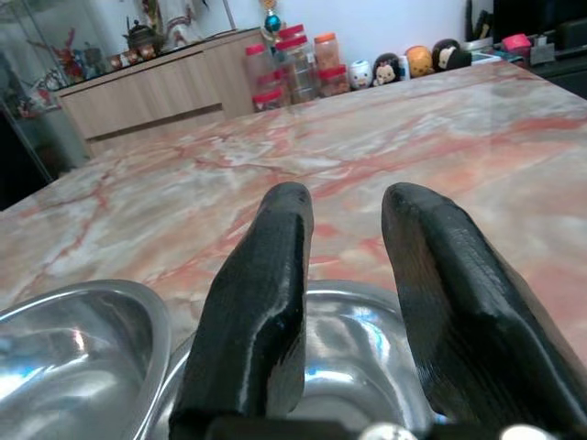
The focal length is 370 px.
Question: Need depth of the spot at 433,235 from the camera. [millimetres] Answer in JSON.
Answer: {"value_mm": 69}

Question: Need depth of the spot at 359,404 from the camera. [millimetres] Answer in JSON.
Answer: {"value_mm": 149}

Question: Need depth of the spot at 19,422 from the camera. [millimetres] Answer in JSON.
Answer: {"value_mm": 199}

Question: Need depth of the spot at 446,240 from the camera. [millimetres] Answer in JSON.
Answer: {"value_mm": 66}

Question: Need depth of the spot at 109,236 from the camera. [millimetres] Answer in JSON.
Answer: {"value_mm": 418}

